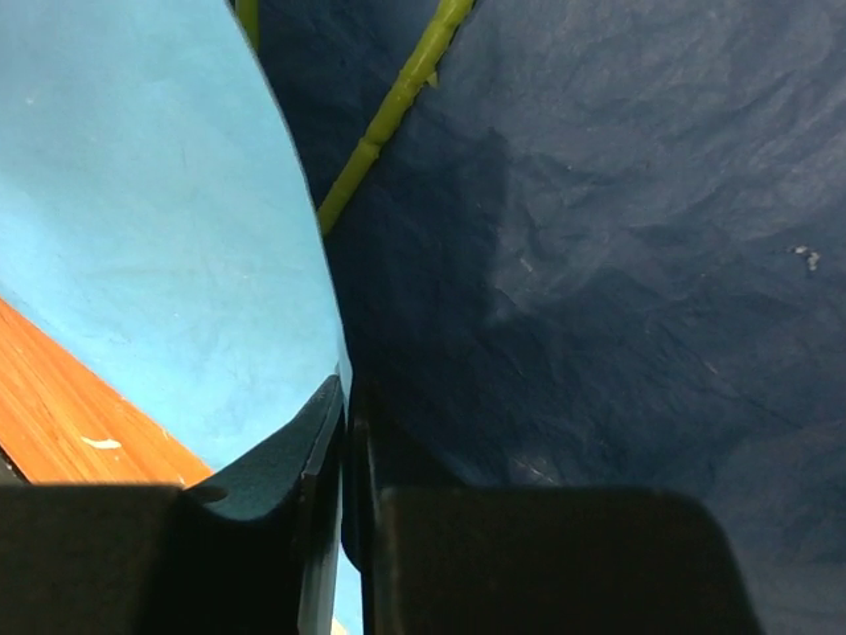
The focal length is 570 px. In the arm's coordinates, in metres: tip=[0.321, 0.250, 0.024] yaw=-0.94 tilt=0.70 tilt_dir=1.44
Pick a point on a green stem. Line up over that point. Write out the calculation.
Green stem: pixel (387, 119)
Spot straight below the gripper: (359, 382)
Offset right in the picture ~ 0.011 m
Offset up in the picture ~ 0.068 m
Picture right, in the arm's axes = (cos(yaw), sin(yaw)) = (cos(-0.94), sin(-0.94)) = (0.590, -0.808)
Picture up, in the arm's axes = (-sin(yaw), cos(yaw)) = (0.808, 0.590)
Move = offset right * picture right + offset up * picture up = 0.011 * (0.590, -0.808) + 0.068 * (0.808, 0.590) = (0.061, 0.031) m
Goal = tip + move = (0.321, 0.250) + (0.061, 0.031) = (0.382, 0.281) m
Distance to move = sqrt(0.061**2 + 0.031**2) = 0.068 m
Lined up before moving (within 0.02 m)? 0.068 >= 0.02, so no
